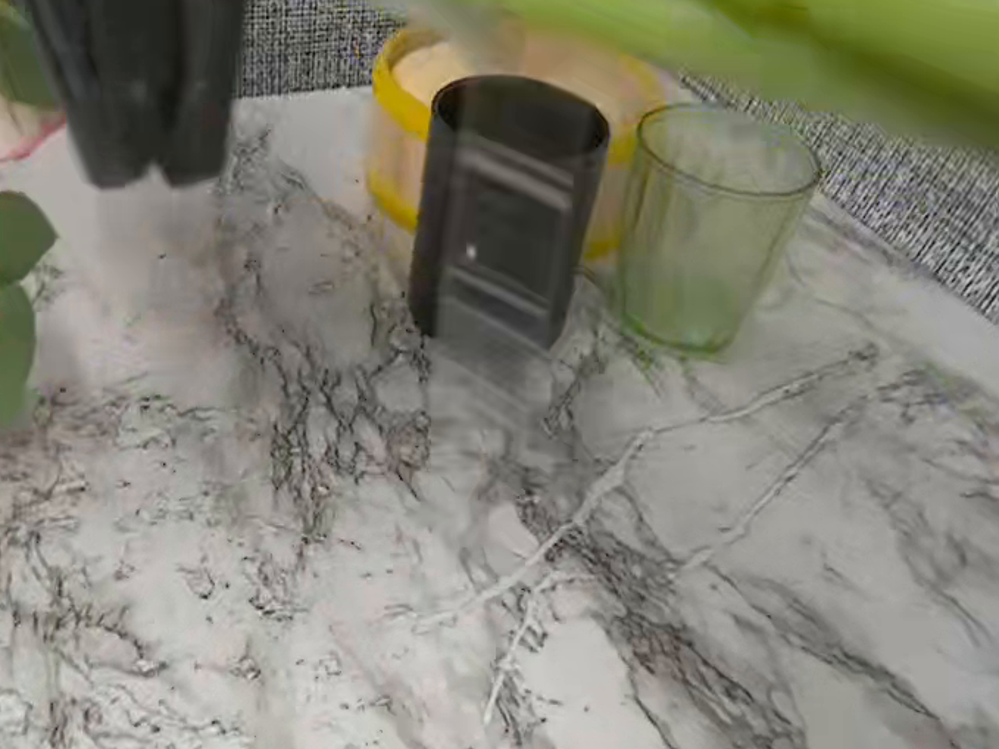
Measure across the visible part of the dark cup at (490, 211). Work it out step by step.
Real span ≈ 7.6 cm
Opposite edges: (420, 203), (588, 224)
Span in the image = √((588 - 420)² + (224 - 203)²) = 169 px
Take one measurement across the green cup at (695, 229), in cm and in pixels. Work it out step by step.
Real span ≈ 7.5 cm
Opposite edges: (623, 207), (781, 256)
Span in the image = √((781 - 623)² + (256 - 207)²) = 165 px
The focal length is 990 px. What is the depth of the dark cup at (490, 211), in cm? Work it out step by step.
Distance from the camera = focal length × real span / span in the image = 990 × 7.6 / 169 = 44.5 cm
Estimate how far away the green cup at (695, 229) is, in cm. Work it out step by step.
Distance from the camera = focal length × real span / span in the image = 990 × 7.5 / 165 = 45.0 cm
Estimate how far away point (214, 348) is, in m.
0.471
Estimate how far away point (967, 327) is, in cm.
54.9
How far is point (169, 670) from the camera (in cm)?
33.8
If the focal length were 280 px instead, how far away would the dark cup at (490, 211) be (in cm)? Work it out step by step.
Distance from the camera = focal length × real span / span in the image = 280 × 7.6 / 169 = 12.6 cm
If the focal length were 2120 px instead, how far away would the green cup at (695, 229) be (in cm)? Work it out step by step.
Distance from the camera = focal length × real span / span in the image = 2120 × 7.5 / 165 = 96.4 cm
